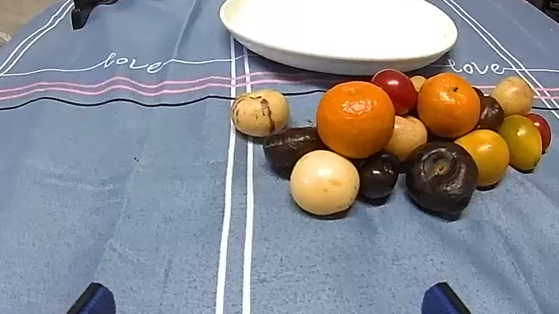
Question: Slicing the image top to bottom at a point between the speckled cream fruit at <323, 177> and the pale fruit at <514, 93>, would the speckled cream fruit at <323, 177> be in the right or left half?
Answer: Left.

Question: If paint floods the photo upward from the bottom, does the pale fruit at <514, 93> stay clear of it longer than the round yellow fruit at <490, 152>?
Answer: Yes.

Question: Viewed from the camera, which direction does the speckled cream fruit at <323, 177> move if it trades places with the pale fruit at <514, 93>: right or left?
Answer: Right.

